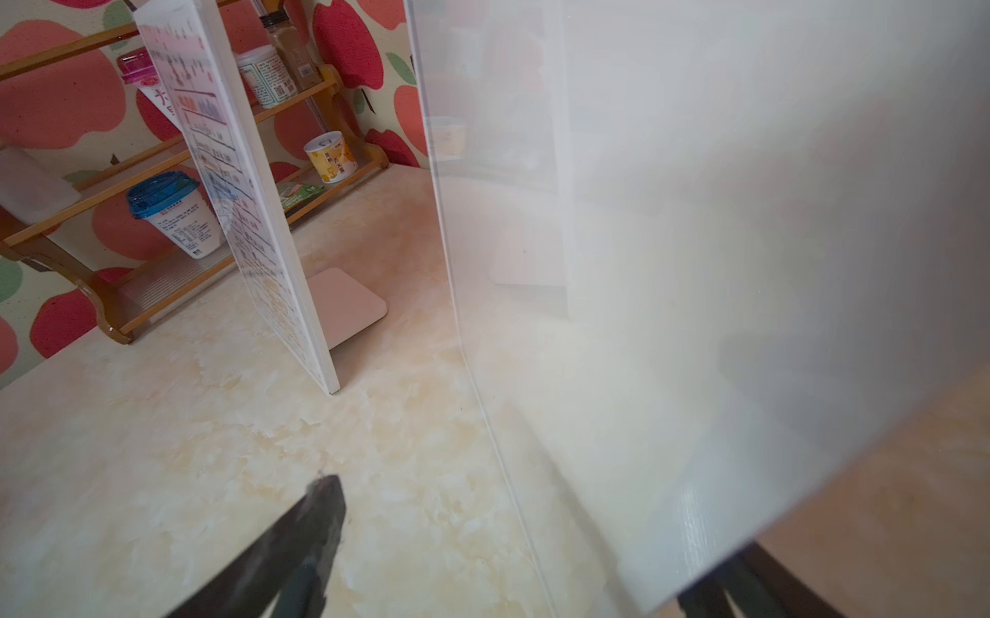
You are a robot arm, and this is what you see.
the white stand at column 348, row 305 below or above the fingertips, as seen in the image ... above
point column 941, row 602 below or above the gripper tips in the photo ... below
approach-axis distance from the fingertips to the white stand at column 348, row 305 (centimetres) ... 31.5
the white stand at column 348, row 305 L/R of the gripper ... left
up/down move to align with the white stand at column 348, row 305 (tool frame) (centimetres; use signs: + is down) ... 11.0
